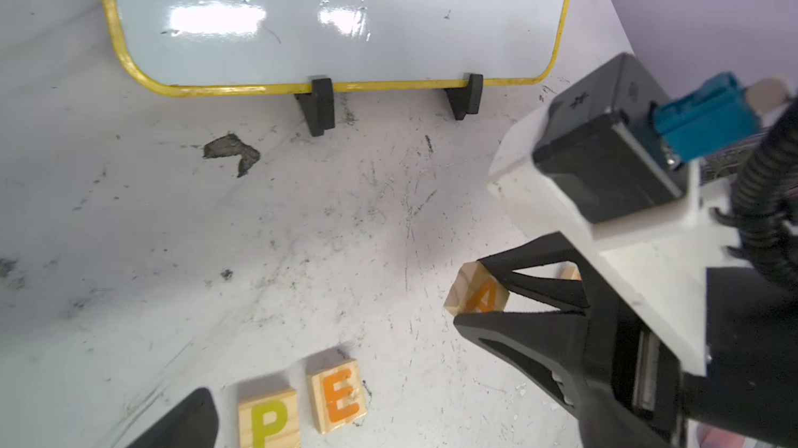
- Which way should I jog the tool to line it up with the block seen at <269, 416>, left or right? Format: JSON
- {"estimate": "left"}
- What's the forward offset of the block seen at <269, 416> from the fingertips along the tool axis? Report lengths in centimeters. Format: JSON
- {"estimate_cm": 6.2}
